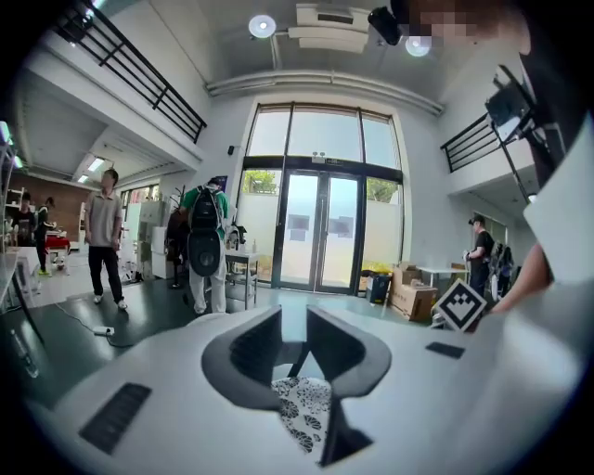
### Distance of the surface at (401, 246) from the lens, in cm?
252.6 cm.

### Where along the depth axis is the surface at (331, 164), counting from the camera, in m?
2.693 m.

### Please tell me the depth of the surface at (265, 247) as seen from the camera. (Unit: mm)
2779 mm.

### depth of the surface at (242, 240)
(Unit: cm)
247.0 cm.

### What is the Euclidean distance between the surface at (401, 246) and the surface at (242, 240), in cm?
318.4 cm.

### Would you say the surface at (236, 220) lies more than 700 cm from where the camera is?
No.

